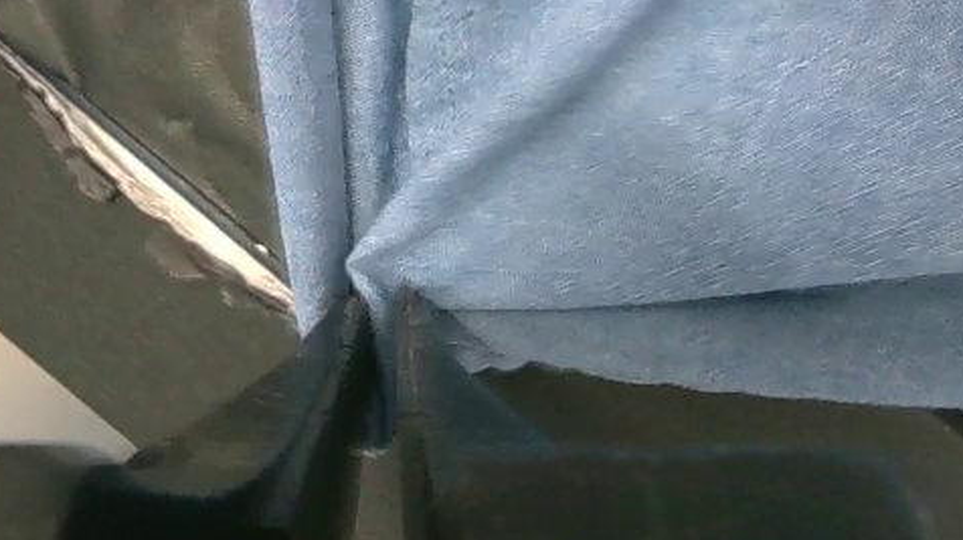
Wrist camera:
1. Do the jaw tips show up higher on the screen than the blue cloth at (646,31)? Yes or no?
No.
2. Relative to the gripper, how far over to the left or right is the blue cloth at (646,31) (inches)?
1.7 to the right
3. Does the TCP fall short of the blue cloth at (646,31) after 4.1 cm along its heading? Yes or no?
No.
